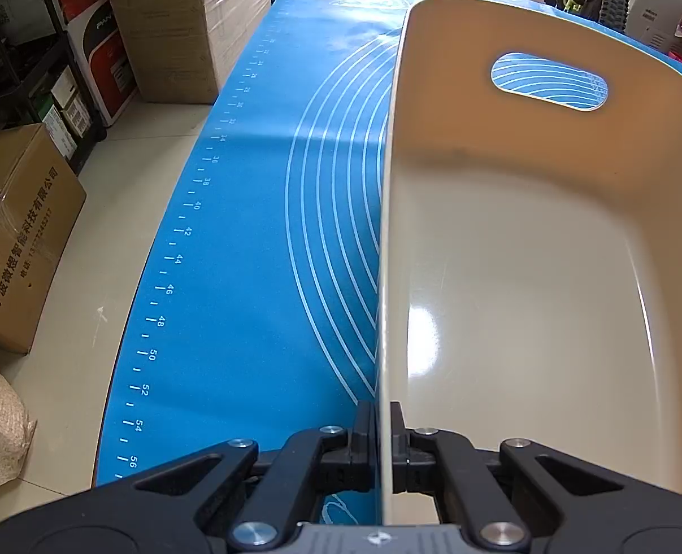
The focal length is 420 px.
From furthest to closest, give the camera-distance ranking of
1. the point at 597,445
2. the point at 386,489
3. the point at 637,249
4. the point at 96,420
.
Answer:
the point at 96,420 → the point at 637,249 → the point at 597,445 → the point at 386,489

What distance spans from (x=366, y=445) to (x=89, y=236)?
895 millimetres

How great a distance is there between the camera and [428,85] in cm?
23.6

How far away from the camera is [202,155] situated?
28.0 cm

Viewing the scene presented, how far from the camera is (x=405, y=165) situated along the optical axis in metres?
0.271

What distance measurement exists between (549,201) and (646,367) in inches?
5.17

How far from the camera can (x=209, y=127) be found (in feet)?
0.962

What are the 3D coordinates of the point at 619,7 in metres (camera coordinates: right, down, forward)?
(0.441, -0.466, 0.480)

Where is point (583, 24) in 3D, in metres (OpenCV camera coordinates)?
(0.309, -0.348, 0.420)

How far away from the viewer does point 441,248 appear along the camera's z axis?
0.246 metres

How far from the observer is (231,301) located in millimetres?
229

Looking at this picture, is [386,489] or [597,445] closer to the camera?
[386,489]

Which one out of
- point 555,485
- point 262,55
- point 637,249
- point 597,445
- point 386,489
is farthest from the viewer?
point 262,55

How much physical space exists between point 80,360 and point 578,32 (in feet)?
2.750

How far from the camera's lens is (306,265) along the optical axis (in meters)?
0.240

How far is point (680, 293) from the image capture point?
20.5 centimetres

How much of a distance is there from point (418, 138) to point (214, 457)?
9.39 inches

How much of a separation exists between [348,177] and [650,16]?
1532 millimetres

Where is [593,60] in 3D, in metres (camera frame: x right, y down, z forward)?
(0.149, -0.138, 0.201)

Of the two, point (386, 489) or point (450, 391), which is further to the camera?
point (450, 391)

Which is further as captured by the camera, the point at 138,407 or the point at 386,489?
the point at 138,407

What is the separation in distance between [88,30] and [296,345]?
38.02 inches

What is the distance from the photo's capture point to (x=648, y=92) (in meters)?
0.202
